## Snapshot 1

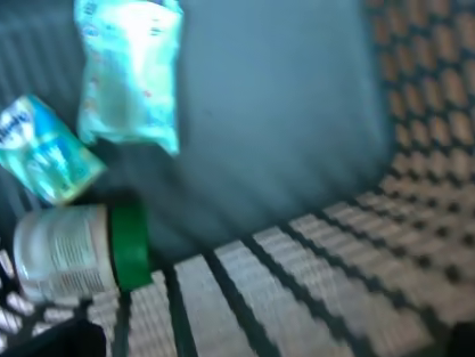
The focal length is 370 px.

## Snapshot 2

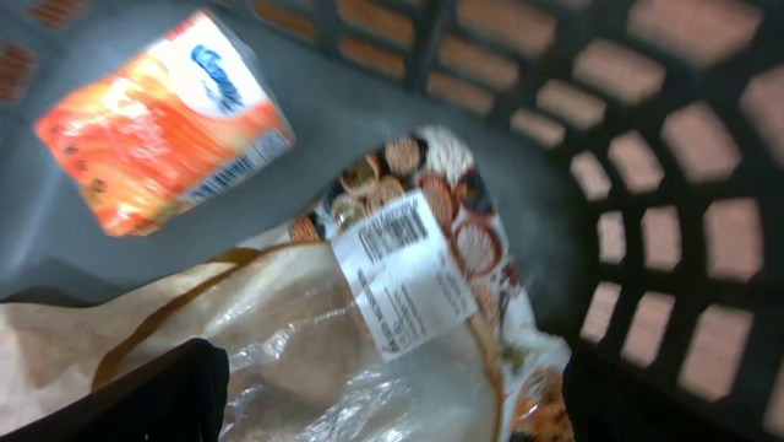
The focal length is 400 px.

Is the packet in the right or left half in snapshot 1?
left
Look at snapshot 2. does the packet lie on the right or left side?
left
